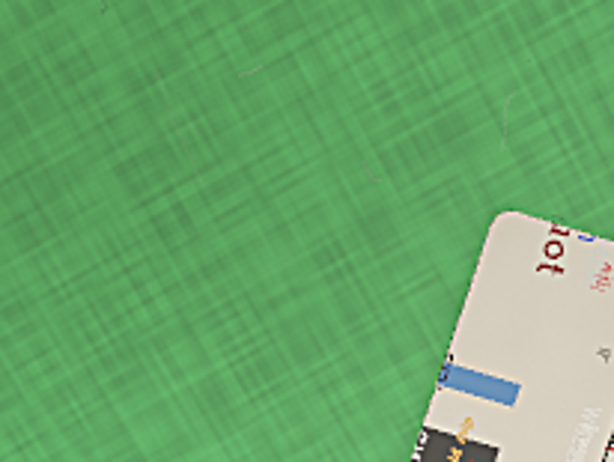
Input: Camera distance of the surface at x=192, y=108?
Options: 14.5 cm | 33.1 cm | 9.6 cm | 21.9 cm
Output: 21.9 cm
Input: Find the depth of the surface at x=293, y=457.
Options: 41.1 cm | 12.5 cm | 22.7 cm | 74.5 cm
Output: 22.7 cm
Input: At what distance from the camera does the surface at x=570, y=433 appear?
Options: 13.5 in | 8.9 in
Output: 8.9 in
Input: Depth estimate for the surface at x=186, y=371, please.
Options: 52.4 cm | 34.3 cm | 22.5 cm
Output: 22.5 cm
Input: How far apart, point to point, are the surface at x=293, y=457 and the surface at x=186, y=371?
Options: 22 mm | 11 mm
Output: 22 mm
